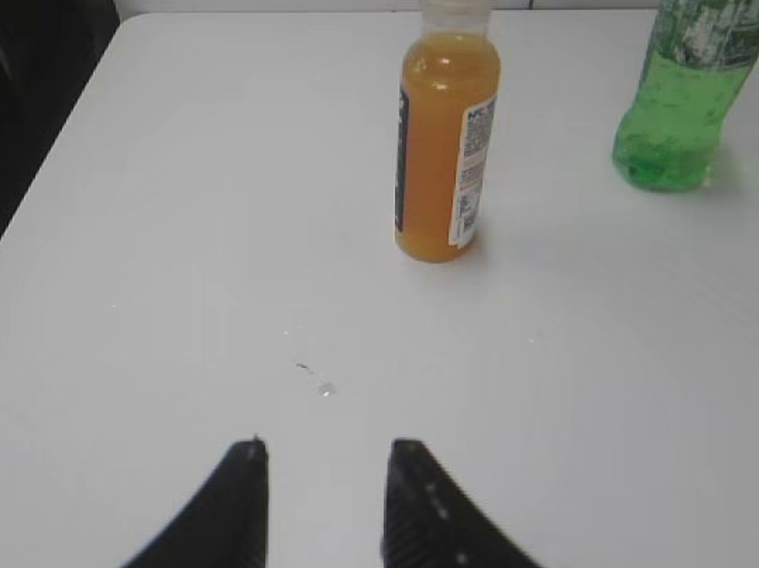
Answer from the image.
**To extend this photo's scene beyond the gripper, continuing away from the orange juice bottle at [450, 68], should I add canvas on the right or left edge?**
Left.

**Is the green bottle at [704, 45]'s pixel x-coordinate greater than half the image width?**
Yes.

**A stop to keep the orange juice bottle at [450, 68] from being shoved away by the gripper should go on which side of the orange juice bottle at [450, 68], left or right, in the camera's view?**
Right.

